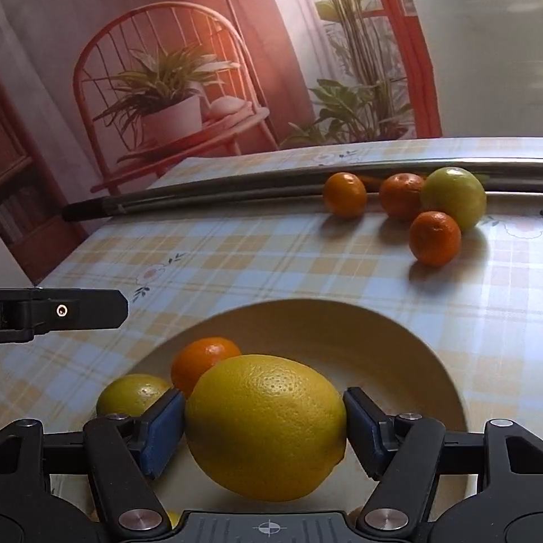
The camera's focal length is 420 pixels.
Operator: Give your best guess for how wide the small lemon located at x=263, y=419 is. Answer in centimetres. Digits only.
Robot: 4.9
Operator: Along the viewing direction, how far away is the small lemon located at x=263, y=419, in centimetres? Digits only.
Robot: 11.6
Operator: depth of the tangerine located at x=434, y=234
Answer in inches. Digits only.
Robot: 9.8
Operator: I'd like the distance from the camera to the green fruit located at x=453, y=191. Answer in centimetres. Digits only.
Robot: 25.8
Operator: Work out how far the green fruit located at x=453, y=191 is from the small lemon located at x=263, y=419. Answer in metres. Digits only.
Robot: 0.219
